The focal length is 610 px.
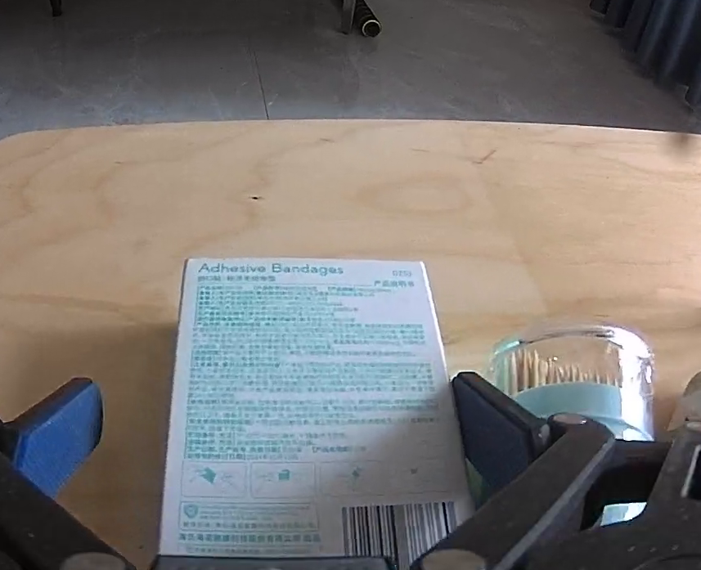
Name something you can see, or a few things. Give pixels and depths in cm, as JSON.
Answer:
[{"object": "toothpick jar", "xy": [577, 372], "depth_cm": 14.2}, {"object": "bandage box", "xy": [312, 409], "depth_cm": 14.2}, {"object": "wooden table", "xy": [115, 213], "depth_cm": 21.8}]

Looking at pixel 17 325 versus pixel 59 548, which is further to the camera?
pixel 17 325

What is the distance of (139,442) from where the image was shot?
0.526ft

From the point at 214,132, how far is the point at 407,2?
1.17 meters

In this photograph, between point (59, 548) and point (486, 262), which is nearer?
point (59, 548)

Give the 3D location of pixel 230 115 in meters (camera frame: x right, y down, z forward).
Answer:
(-0.182, -0.260, 0.903)

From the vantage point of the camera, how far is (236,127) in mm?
262

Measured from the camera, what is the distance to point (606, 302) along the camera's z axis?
22.1 cm

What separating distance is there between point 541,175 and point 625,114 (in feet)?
3.22

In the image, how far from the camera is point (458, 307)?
211 mm

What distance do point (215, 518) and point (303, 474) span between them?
22mm

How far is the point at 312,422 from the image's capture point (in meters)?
0.14

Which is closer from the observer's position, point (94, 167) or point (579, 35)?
point (94, 167)

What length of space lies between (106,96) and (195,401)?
0.90 meters

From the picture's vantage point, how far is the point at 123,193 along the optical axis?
0.23 meters

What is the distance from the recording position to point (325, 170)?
250mm

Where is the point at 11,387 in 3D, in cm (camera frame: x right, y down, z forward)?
(-10.1, 3.3, 16.4)

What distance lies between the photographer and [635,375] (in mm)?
147
